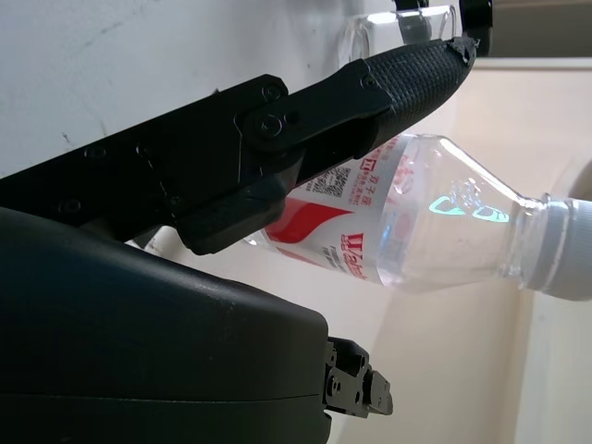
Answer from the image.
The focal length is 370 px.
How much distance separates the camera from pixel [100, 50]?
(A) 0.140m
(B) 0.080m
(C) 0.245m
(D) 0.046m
(A) 0.140m
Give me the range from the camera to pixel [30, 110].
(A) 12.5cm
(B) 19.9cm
(A) 12.5cm
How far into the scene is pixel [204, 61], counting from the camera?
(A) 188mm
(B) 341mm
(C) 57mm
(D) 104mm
(A) 188mm
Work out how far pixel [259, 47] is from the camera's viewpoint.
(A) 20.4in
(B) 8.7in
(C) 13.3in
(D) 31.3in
(B) 8.7in
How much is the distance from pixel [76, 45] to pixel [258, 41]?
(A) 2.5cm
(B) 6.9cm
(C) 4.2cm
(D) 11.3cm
(D) 11.3cm
